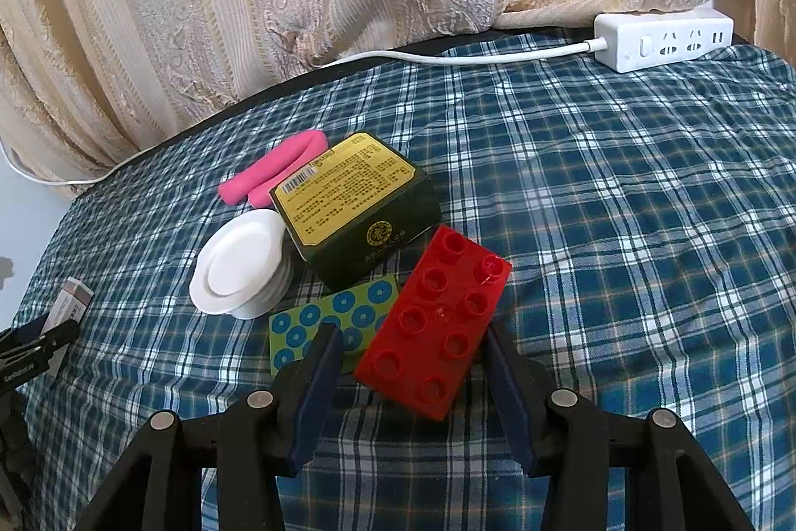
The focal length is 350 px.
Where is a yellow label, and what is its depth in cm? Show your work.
Position in the image: (348, 180)
Edges: (290, 220), (390, 150)
Apparent size = √((390 - 290)² + (220 - 150)²) = 122 px
True size ≈ 5.9 cm
Distance from the camera = focal length · true size / apparent size = 350 · 5.9 / 122 = 16.9 cm
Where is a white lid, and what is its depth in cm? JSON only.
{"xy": [240, 260], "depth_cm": 16.6}
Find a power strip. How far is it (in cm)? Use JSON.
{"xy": [639, 41], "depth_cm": 20.1}
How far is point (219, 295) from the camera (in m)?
0.154
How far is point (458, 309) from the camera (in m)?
0.113
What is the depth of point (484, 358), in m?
0.113
